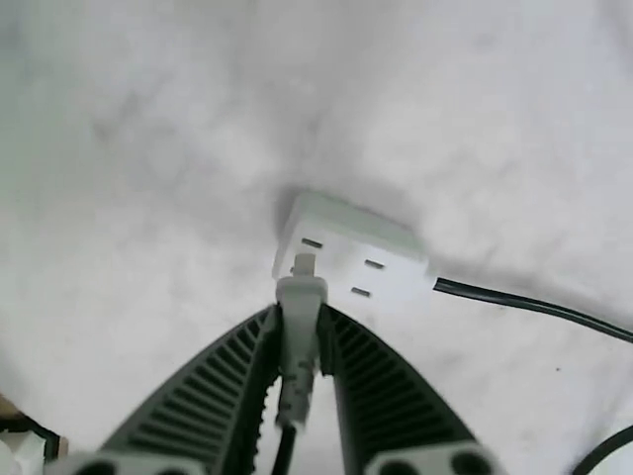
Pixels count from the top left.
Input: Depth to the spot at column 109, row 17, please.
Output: about 0.136 m
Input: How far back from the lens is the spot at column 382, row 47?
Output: about 0.132 m
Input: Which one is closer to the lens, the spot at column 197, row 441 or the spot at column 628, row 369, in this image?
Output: the spot at column 197, row 441
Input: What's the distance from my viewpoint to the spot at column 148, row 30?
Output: about 0.137 m
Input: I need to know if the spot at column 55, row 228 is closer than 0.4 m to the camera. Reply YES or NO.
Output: YES
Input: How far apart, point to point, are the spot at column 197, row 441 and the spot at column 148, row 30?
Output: about 0.117 m
